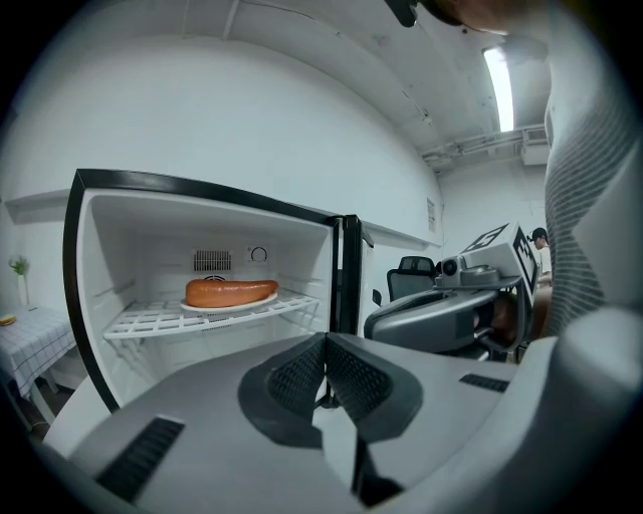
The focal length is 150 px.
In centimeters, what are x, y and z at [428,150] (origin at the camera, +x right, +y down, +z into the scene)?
(168.7, -171.6, 183.9)

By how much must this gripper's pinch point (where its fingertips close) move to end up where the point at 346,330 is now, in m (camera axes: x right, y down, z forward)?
(0.040, 0.103, 0.189)

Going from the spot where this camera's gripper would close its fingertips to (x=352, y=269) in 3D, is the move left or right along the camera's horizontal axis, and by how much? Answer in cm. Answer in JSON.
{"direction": "right", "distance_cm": 4.9}

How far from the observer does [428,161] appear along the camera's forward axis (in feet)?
6.787

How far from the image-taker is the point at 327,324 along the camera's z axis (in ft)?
1.003

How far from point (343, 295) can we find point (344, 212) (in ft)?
2.734

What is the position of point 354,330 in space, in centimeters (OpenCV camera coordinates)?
(6.5, 15.6, 29.6)

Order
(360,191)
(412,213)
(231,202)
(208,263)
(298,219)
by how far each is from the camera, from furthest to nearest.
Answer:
(412,213)
(360,191)
(208,263)
(298,219)
(231,202)

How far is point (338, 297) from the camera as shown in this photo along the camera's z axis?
1.032 feet

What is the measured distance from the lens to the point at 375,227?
1.280 meters

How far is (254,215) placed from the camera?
7.92 inches

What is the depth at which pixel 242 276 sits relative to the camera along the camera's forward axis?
0.369 m

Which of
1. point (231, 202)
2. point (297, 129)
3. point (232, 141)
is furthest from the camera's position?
point (297, 129)

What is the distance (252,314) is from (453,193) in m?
3.501

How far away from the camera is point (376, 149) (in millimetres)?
1262

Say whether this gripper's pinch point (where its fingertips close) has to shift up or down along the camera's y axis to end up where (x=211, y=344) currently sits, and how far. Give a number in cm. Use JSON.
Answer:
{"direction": "down", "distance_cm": 16.9}

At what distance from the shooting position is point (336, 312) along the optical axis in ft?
1.032

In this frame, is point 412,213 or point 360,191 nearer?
point 360,191

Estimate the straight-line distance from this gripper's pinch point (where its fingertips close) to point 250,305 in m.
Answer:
0.186

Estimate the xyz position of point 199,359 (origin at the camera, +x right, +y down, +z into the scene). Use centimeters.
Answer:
(-30.8, 25.7, 27.0)

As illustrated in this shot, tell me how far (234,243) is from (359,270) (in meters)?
0.311

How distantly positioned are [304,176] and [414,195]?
5.105 feet

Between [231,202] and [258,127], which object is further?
[258,127]

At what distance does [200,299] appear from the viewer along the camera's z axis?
19.0 cm

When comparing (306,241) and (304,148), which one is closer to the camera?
(306,241)

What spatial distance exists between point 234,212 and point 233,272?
0.228 meters

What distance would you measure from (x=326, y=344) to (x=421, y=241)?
7.328 feet
